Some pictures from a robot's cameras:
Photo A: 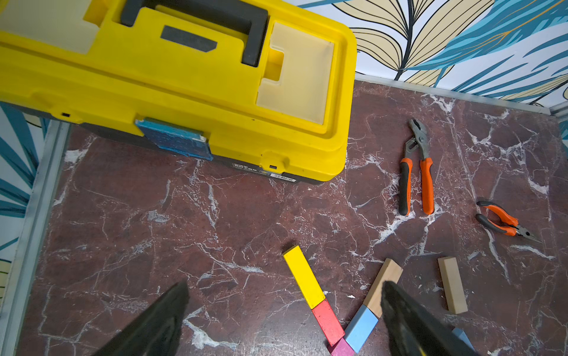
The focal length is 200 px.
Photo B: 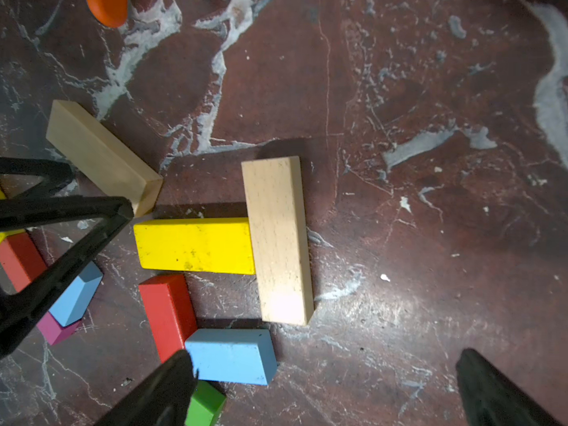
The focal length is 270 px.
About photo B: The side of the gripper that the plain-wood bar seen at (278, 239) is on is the left.
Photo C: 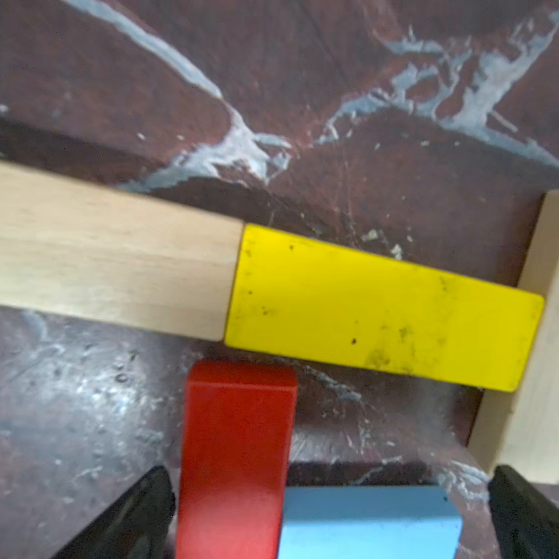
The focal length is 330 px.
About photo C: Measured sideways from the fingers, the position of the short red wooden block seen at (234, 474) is 2.7 centimetres left.
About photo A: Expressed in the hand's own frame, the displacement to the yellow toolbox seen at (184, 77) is 8.9 centimetres left, 8.3 centimetres up and 13.5 centimetres forward.
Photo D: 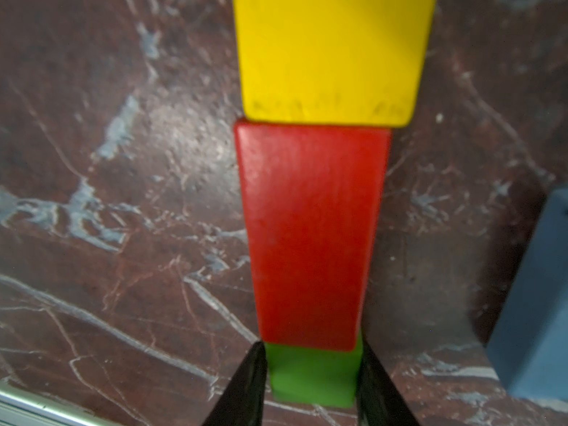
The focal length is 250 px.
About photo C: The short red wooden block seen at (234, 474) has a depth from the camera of 9.4 centimetres.
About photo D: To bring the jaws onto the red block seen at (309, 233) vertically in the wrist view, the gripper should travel 6.0 centimetres up.
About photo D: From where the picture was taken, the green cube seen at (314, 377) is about 8.4 centimetres away.
